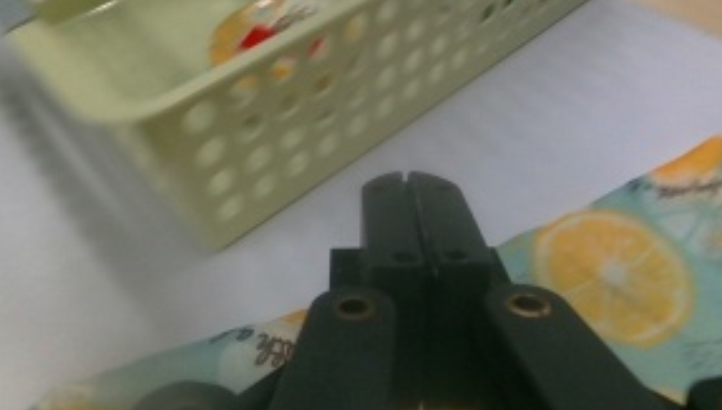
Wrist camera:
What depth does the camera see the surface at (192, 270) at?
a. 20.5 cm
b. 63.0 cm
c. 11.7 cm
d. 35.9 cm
a
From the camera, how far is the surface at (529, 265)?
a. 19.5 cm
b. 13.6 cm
a
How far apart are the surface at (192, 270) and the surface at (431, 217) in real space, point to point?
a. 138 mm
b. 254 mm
a
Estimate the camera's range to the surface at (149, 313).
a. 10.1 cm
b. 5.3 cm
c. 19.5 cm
c
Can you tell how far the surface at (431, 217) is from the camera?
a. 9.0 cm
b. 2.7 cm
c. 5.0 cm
a
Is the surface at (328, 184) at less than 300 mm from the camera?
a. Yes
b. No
a
